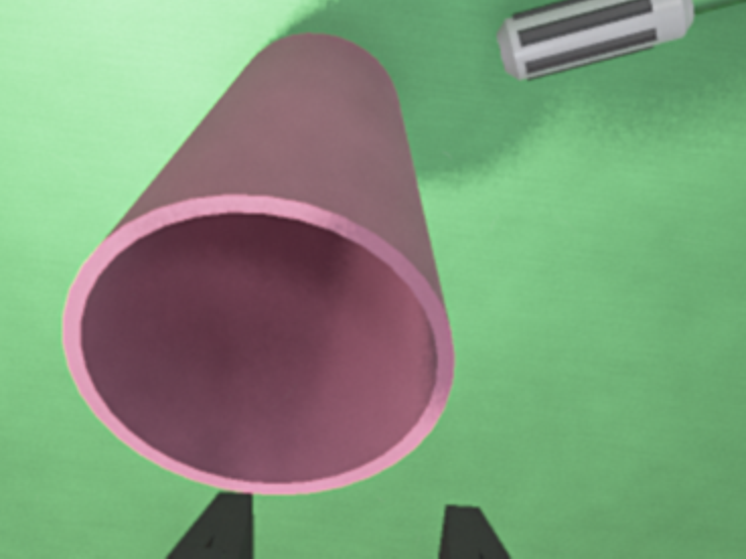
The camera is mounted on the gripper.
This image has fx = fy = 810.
Q: Does the ray from the fingers go within 20 mm of the cup seen at column 266, row 298? (yes/no)
A: no
Q: Gripper vs the screwdriver seen at column 663, row 9 in the camera picture: move up or move down to point straight at it?
A: up
Q: Do I correct left or right to get aligned with the screwdriver seen at column 663, row 9?
A: right
Q: is the point at column 17, row 549 on the gripper's right side
(yes/no)
A: no
Q: How far should the fingers shift up or down, in the wrist frame, to be in line with the point at column 17, row 549?
A: down by 201 mm
